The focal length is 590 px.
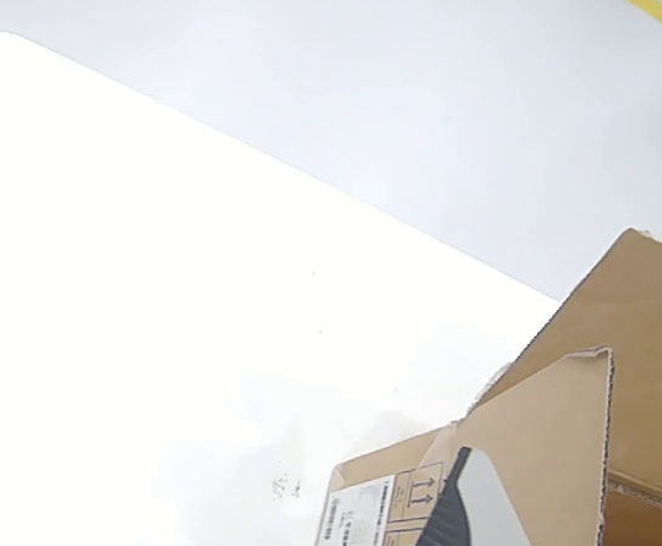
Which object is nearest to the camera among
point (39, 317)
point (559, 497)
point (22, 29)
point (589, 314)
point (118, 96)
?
point (559, 497)

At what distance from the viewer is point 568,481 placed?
229 mm

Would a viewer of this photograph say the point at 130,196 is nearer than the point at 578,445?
No

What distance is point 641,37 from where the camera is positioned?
218.2cm

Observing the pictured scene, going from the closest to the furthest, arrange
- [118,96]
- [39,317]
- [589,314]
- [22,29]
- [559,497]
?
[559,497] → [589,314] → [39,317] → [118,96] → [22,29]

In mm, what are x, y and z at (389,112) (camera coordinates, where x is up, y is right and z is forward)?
(371, 126, 1599)

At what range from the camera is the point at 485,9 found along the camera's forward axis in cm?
191.5

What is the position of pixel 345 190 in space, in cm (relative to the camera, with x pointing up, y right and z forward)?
(17.8, 2.6, 144.2)

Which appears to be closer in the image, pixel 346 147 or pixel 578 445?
pixel 578 445

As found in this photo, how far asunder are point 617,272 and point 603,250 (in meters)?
1.503

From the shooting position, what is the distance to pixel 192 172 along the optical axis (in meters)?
0.539

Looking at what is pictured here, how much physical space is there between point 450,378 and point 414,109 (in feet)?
3.869

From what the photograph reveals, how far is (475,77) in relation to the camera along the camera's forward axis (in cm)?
178.0

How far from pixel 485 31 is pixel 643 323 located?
1.697 meters

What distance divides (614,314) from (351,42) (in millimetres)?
1442

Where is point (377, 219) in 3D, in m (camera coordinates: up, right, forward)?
(0.047, 0.040, 0.599)

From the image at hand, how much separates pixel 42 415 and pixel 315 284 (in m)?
0.262

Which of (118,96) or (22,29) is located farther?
(22,29)

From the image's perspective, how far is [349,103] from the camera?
155.5 cm

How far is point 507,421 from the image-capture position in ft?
0.955

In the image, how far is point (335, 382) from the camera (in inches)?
20.05

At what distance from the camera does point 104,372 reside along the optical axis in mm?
426

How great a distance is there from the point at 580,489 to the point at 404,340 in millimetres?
335
